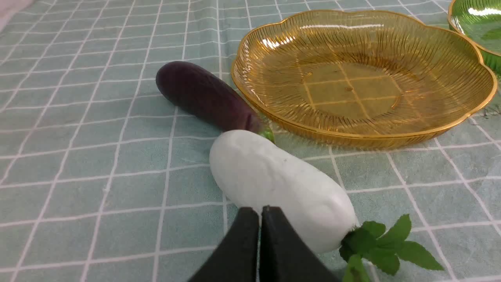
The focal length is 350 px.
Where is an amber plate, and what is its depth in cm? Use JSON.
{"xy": [361, 74], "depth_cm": 40.3}
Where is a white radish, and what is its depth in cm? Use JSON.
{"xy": [282, 188], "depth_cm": 21.5}
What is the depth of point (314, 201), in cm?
20.7
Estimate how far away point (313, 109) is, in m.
0.360
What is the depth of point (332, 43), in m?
0.438
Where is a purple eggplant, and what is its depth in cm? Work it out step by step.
Location: (207, 96)
Opposite edges: (159, 69), (273, 137)
Size in pixels = √((273 - 159)² + (137 - 69)²) = 133 px
Real size ≈ 13.3 cm
Depth = focal length × real size / size in pixels = 350 × 13.3 / 133 = 35.0 cm
